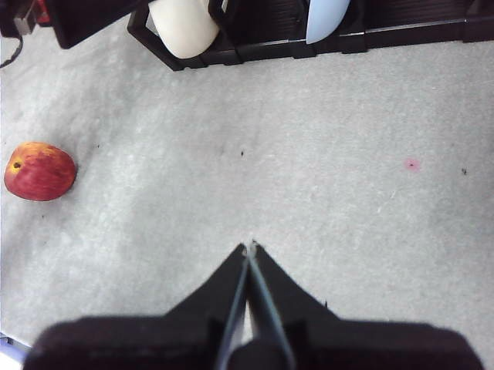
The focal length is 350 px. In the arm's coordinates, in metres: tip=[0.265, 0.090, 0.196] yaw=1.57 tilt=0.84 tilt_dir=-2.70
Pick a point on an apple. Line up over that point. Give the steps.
Apple: at (38, 172)
Where the gripper would land: (351, 297)
Error right in the image: about -0.332 m
Error up in the image: about 0.142 m
Image right, in the arm's axes = (cos(yaw), sin(yaw)) = (cos(1.57), sin(1.57)) = (0.001, 1.000)
Image up, in the arm's axes = (-sin(yaw), cos(yaw)) = (-1.000, 0.001)
Move = error right * image right + error up * image up = -0.332 * (0.001, 1.000) + 0.142 * (-1.000, 0.001) = (-0.142, -0.332) m
Goal = tip + move = (0.265, 0.090) + (-0.142, -0.332) = (0.123, -0.242) m
Length of the move = sqrt((-0.142)^2 + (-0.332)^2) = 0.361 m
Lined up already (within 0.02 m)? 0.361 >= 0.02, so no
